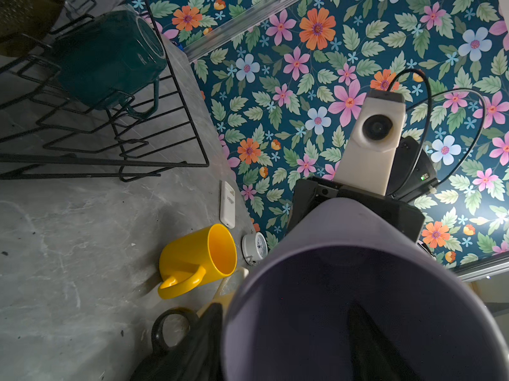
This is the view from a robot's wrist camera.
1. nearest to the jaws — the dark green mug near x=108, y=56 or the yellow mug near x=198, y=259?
yellow mug
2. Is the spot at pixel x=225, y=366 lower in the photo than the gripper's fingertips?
yes
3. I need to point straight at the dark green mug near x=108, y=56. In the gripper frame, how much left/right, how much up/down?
20.4 cm to the left and 11.1 cm up
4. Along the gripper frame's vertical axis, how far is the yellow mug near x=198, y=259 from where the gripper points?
13.4 cm down
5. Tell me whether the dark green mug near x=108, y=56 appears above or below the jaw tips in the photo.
above
